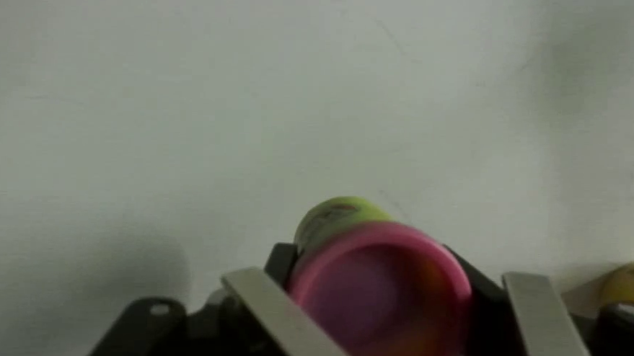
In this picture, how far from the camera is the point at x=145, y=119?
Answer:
0.232 m.
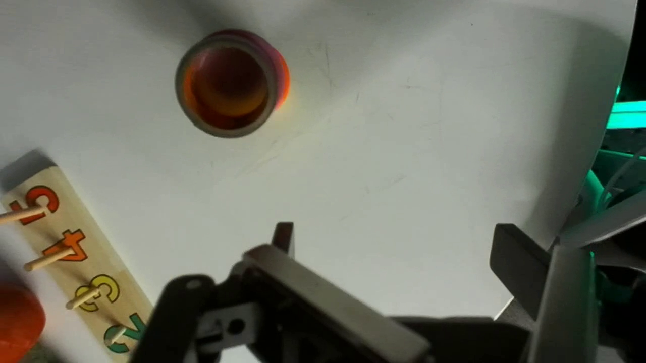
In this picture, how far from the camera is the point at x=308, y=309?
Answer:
0.089 m.
